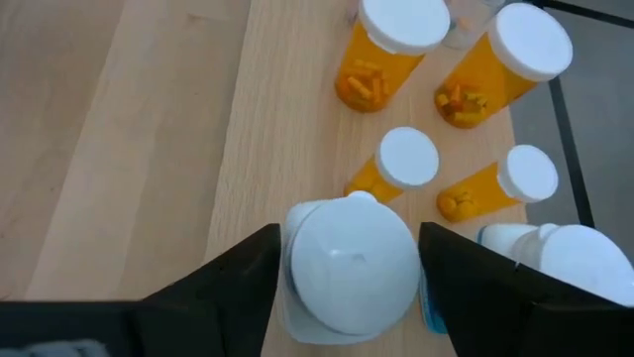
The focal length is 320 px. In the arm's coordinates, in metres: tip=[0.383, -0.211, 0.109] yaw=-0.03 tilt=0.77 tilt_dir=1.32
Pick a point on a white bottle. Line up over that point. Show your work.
White bottle: at (349, 262)
Spot straight below the gripper: (349, 234)
Gap right in the image ≈ -0.006 m
Gap up in the image ≈ -0.012 m
Image right, in the arm's axes = (cos(yaw), sin(yaw)) = (cos(-0.03), sin(-0.03)) = (1.000, -0.030)
Image up, in the arm's axes = (-sin(yaw), cos(yaw)) = (0.030, 1.000)
Move = gap right × image right + gap up × image up = -0.006 × (1.000, -0.030) + (-0.012) × (0.030, 1.000) = (-0.006, -0.012) m
New position = tip + move = (0.383, -0.211) + (-0.006, -0.012) = (0.377, -0.223) m
Distance to move = √((-0.006)² + (-0.012)²) = 0.013 m
Lined up before moving (within 0.02 m)? 0.013 < 0.02, so yes
